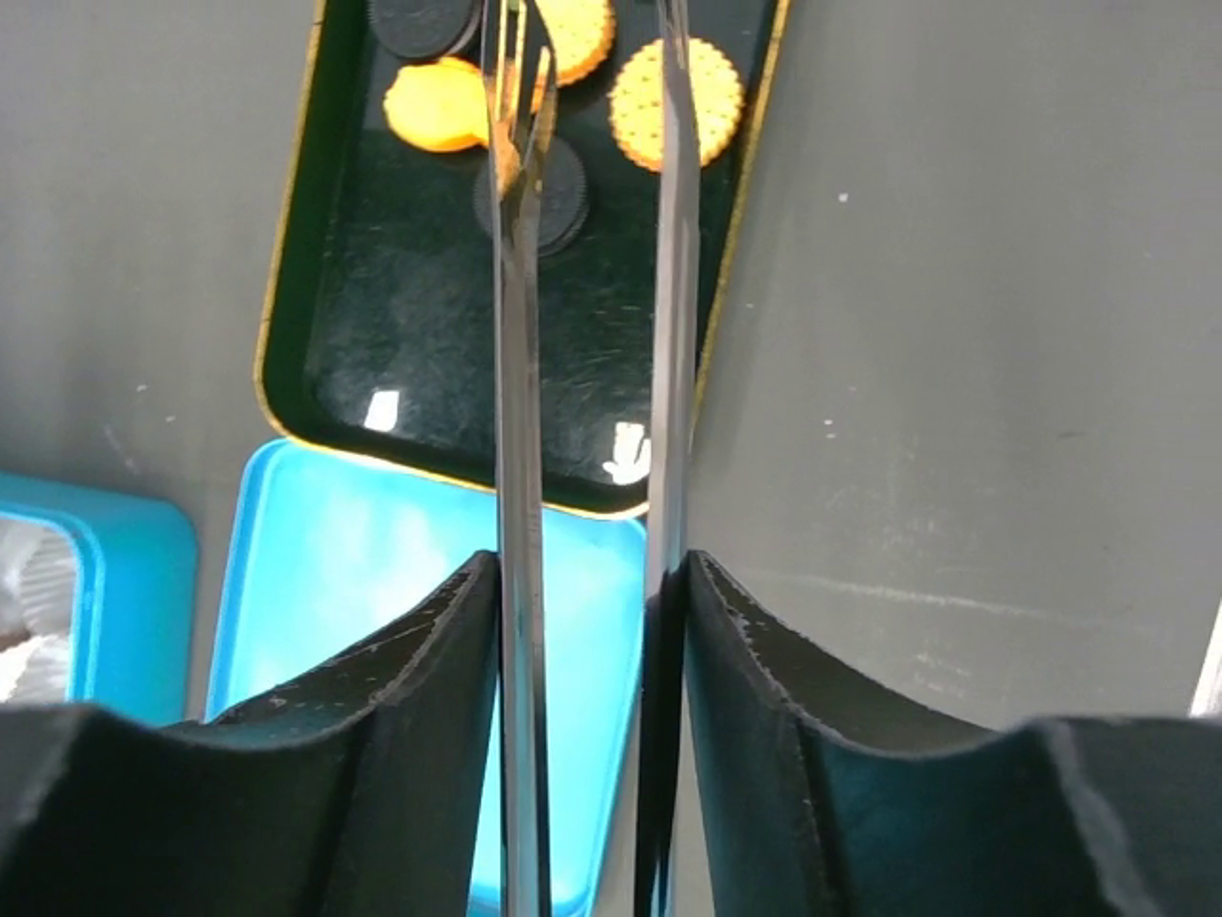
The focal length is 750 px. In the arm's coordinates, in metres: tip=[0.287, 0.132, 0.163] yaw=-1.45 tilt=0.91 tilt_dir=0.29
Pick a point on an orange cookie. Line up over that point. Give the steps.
Orange cookie: at (436, 104)
Where the gripper would land: (679, 522)
Gap right in the image ≈ -0.090 m
Gap up in the image ≈ 0.161 m
Image right, in the arm's axes = (cos(yaw), sin(yaw)) = (cos(-1.45), sin(-1.45)) = (0.121, -0.993)
Image up, in the arm's axes = (-sin(yaw), cos(yaw)) = (0.993, 0.121)
Move = gap right × image right + gap up × image up = -0.090 × (0.121, -0.993) + 0.161 × (0.993, 0.121) = (0.149, 0.109) m
Goal = tip + move = (0.287, 0.132) + (0.149, 0.109) = (0.436, 0.241) m
Length of the move = √(0.149² + 0.109²) = 0.185 m
Already lined up (within 0.02 m)? 0.185 ≥ 0.02, so no
